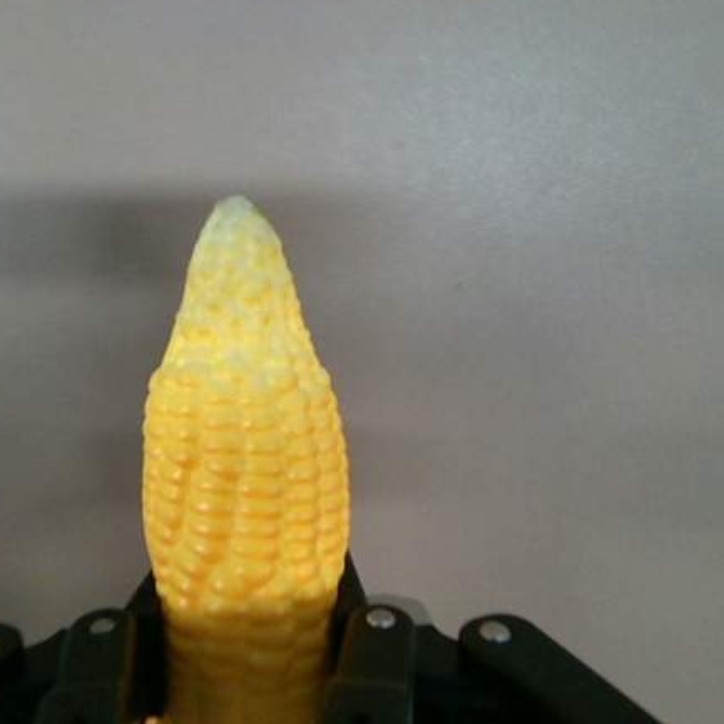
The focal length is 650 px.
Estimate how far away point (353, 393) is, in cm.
23.3
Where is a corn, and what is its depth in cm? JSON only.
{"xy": [248, 467], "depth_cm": 11.5}
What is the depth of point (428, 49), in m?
0.21
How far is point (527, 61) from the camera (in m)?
0.21
